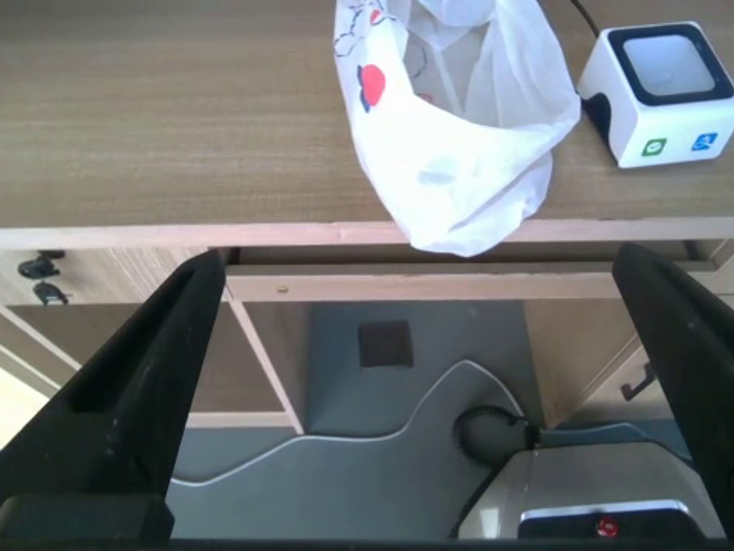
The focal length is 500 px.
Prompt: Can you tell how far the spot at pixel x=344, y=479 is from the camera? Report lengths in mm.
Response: I'd say 960 millimetres.

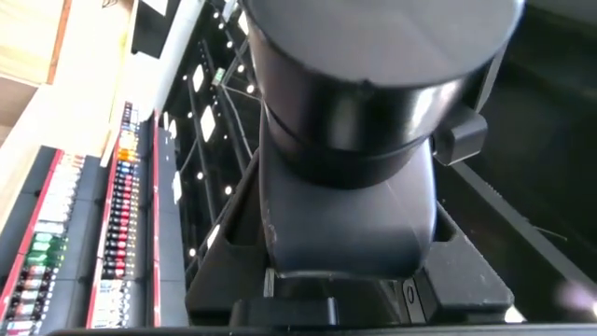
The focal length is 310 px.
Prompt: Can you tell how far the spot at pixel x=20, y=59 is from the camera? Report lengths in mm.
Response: I'd say 770 millimetres.

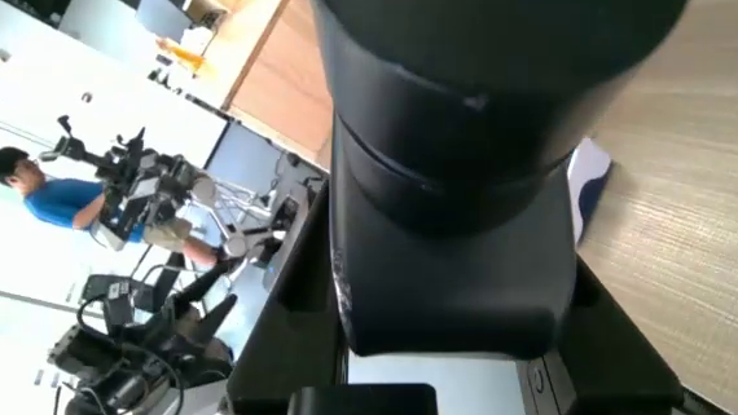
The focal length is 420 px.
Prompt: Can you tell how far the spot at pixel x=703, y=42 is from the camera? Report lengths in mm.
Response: I'd say 422 millimetres.

